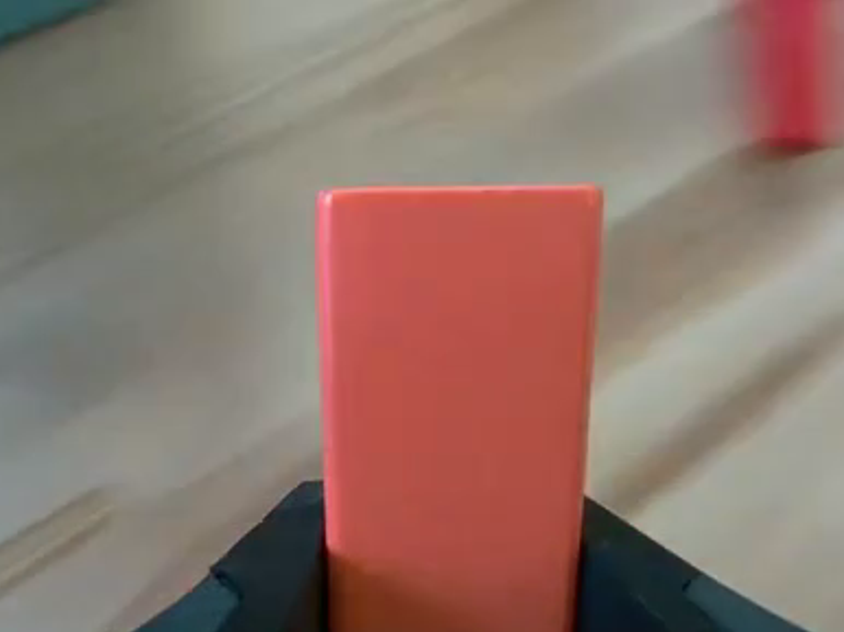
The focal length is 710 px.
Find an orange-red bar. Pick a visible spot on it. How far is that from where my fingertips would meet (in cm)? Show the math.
Where the fingertips would meet: at (437, 522), depth ≈ 11.0 cm
Orange-red bar: at (458, 267), depth ≈ 7.5 cm
Ahead = object depth − fingertip depth = 7.5 − 11.0 = -3.5 cm
Right of the fingertips ≈ -0.1 cm
Down from the fingertips ≈ -3.3 cm
Total distance = √(ahead² + right² + down²) = √((-3.5)² + (-0.1)² + (-3.3)²) = 4.8 cm
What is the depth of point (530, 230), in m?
0.075
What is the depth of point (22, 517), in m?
0.162
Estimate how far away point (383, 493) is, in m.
0.080
